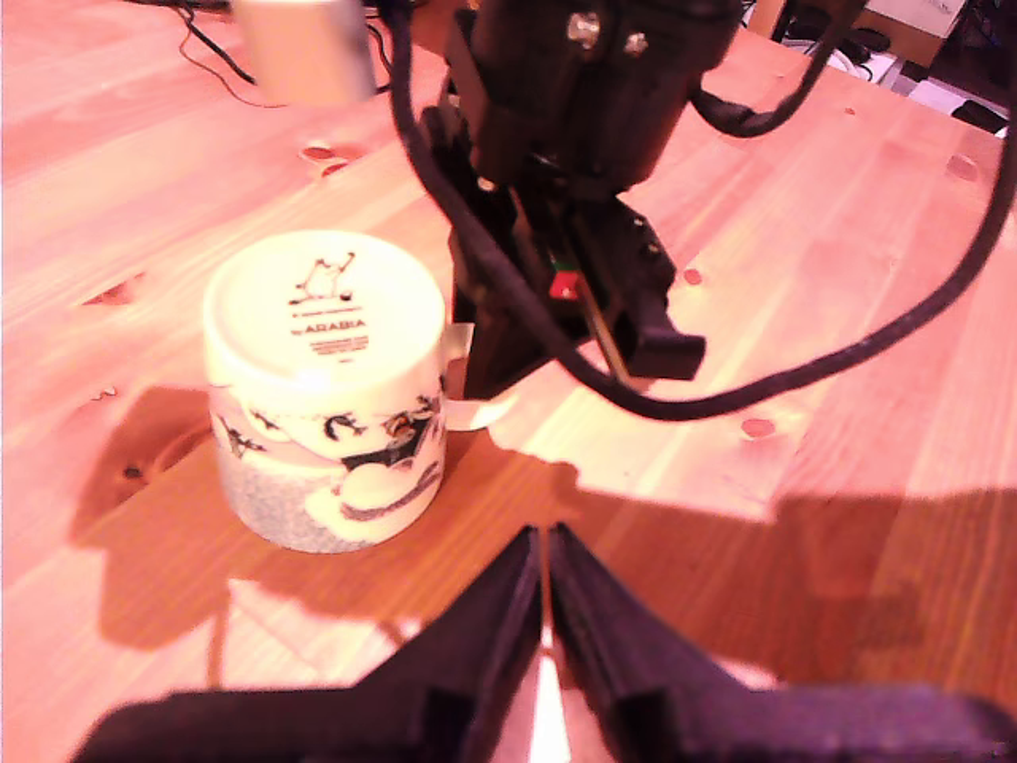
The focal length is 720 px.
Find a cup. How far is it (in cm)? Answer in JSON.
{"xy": [326, 399], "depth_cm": 19.8}
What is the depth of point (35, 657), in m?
0.215
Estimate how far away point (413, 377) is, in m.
0.210
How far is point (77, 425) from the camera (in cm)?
26.9
